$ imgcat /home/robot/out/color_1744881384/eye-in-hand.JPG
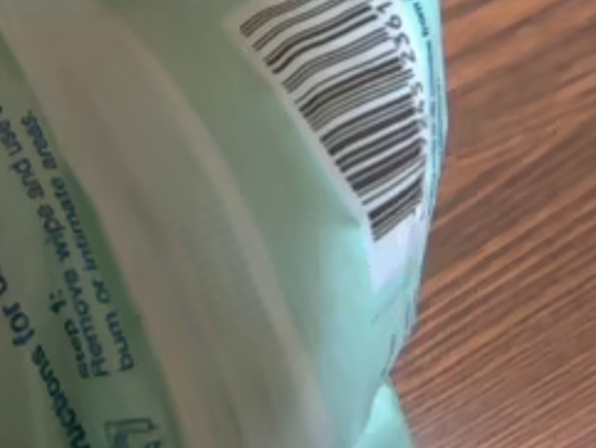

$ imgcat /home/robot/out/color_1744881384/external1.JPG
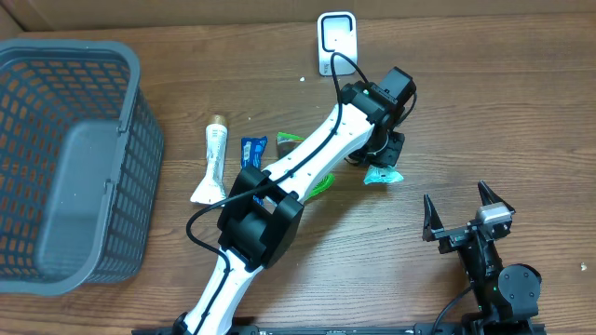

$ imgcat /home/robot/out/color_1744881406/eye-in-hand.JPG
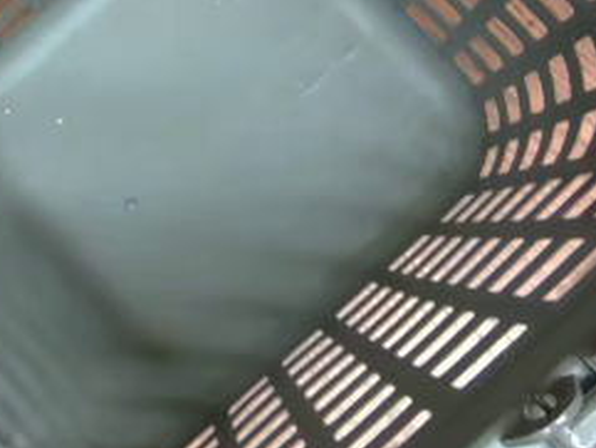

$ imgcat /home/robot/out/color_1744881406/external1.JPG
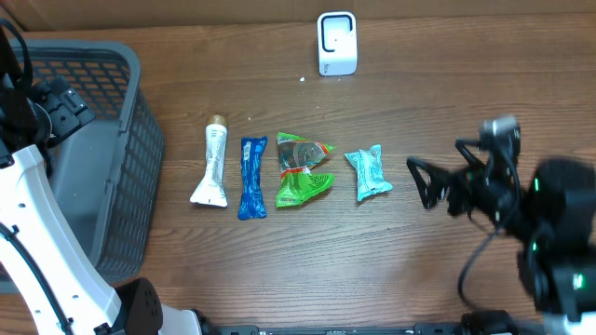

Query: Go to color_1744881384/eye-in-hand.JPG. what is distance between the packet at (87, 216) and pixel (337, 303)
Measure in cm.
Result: roughly 2.3 cm
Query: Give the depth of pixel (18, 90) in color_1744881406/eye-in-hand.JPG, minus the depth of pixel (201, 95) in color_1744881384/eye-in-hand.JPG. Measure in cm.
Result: 36.2 cm
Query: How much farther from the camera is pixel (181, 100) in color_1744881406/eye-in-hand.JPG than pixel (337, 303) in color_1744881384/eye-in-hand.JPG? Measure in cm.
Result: 37.3 cm
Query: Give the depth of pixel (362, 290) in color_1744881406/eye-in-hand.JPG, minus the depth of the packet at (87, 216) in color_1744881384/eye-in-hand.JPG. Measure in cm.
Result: 37.0 cm
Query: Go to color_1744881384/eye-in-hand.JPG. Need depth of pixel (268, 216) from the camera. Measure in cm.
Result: roughly 7.1 cm
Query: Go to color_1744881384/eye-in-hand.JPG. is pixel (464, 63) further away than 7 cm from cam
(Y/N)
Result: Y
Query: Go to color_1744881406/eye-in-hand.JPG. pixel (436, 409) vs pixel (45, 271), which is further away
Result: pixel (45, 271)
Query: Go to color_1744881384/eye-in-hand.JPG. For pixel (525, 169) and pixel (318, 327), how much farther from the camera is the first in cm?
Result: roughly 11.4 cm
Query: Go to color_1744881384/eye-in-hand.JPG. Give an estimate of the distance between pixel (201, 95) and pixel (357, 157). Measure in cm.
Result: roughly 1.6 cm
